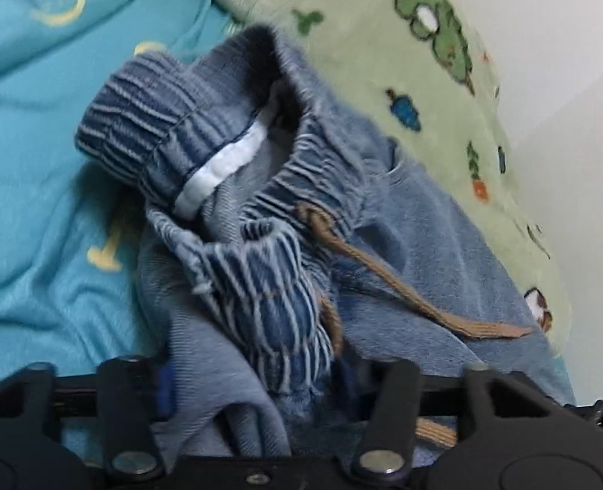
Seen from the camera, the surface at (496,248) lies at a depth of 52 cm.
The surface at (94,235) has a depth from the camera of 17 cm.
The depth of the surface at (26,18) is 19 cm.
The depth at the surface at (539,27) is 91 cm.
